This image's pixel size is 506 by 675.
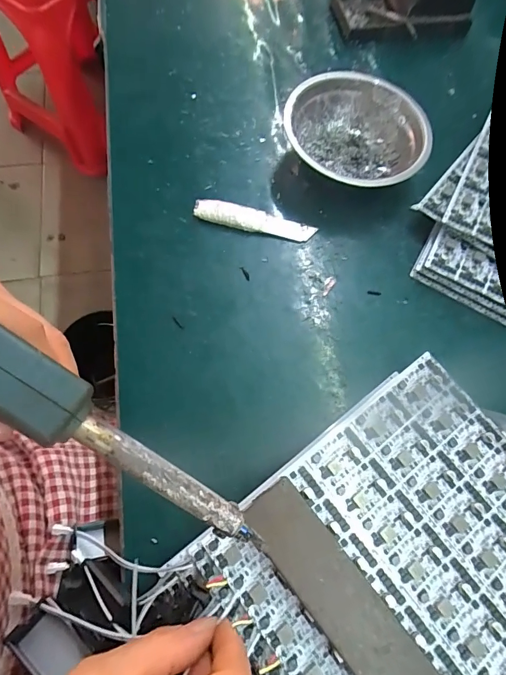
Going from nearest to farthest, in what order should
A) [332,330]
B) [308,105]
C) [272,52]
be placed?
[332,330] → [308,105] → [272,52]

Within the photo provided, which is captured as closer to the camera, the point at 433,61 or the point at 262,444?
the point at 262,444

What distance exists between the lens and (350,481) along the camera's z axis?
250 mm

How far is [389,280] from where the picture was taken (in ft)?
1.10

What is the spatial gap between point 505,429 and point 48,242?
1.17 m

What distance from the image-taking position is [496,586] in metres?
0.24

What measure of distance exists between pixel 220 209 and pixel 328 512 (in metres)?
0.25

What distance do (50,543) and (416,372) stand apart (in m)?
0.30

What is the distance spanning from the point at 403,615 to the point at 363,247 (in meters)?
0.27

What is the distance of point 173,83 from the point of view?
39.0cm

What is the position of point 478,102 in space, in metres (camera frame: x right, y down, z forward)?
(0.237, -0.246, 0.413)

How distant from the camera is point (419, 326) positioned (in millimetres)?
323

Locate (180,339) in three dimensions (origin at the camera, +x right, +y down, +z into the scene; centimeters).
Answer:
(-5.6, 0.2, 30.4)

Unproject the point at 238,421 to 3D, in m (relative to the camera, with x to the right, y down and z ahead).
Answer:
(-0.011, 0.062, 0.290)

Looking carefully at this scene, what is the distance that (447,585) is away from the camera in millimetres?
234

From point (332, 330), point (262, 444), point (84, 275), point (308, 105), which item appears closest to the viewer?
point (262, 444)

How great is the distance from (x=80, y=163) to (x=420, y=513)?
49.77 inches

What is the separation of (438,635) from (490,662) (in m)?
0.03

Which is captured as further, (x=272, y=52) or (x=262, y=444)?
(x=272, y=52)

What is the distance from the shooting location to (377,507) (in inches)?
9.69

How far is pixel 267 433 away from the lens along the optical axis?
0.949 ft

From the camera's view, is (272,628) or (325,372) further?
(325,372)

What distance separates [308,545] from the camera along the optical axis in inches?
8.61
